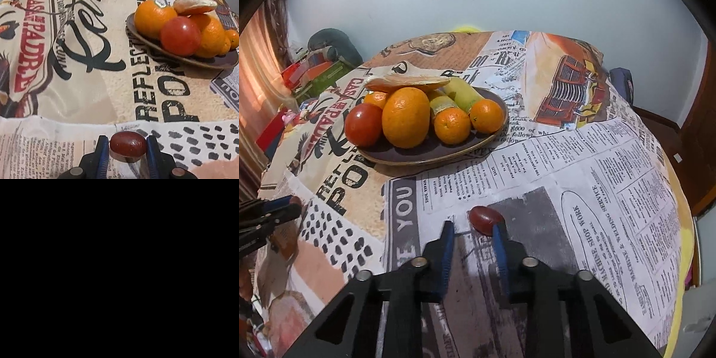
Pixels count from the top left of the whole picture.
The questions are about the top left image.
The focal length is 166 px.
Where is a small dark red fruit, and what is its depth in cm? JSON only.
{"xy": [128, 144], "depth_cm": 11.3}
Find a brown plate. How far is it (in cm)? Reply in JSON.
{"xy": [221, 59], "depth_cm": 22.1}
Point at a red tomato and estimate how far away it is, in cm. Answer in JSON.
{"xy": [180, 35], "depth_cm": 16.0}
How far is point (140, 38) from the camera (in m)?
0.198
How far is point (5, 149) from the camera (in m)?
0.117
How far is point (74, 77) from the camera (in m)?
0.175
